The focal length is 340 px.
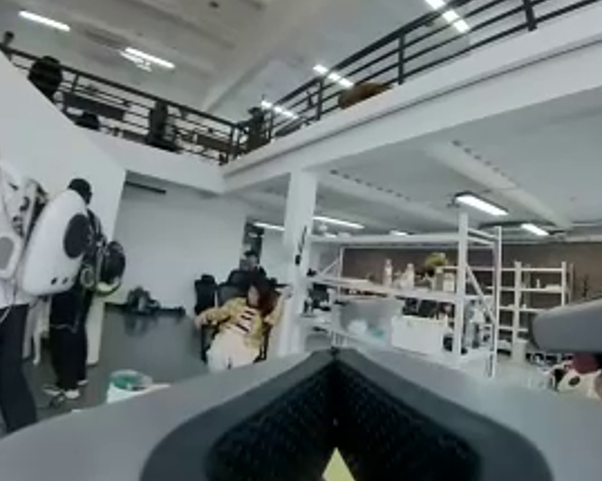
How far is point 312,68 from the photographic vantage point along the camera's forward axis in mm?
7322

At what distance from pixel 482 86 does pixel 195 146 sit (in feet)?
17.42

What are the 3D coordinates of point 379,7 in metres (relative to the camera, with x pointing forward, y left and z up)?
(5.056, -1.368, 4.143)

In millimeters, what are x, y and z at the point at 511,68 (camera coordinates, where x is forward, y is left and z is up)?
(1777, -1374, 1093)

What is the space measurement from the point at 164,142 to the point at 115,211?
8.597 feet

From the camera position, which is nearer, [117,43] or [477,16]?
[477,16]

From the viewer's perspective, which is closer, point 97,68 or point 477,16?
point 477,16

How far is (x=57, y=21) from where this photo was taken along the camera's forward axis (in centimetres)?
586.0

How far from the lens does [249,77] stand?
21.175ft

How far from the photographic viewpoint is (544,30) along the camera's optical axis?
1.52 meters

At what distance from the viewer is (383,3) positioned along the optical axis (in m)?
4.93

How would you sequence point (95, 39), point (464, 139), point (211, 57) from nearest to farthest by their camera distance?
point (464, 139) < point (95, 39) < point (211, 57)

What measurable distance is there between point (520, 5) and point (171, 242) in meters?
6.58

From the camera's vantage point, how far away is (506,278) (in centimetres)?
663.3

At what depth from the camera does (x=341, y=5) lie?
13.654 ft

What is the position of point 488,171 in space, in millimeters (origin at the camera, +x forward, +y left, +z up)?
(3542, -2193, 764)

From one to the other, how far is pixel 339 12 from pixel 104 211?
4228 millimetres

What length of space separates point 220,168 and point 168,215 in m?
1.59

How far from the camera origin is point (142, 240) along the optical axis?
625.2 centimetres

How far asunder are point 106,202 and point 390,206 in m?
4.41

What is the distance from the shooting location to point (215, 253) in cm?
711.5

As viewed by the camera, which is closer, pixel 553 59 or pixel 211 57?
pixel 553 59

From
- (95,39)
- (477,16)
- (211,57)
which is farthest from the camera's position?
(211,57)
